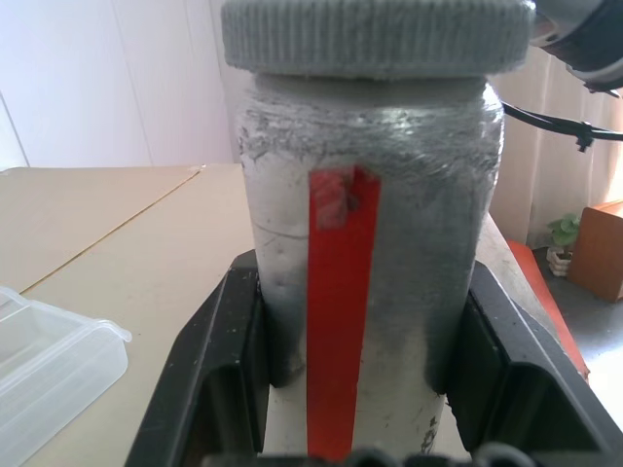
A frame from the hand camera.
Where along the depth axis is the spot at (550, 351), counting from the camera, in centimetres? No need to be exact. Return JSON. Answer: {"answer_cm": 6}
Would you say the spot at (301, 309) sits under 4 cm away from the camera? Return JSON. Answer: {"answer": false}
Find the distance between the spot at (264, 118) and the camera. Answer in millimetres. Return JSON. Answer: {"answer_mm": 59}
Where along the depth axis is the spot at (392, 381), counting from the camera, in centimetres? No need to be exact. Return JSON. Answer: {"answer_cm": 7}
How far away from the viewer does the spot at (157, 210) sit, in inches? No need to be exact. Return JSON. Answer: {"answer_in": 19}
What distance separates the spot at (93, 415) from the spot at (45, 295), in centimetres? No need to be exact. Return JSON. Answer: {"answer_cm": 16}
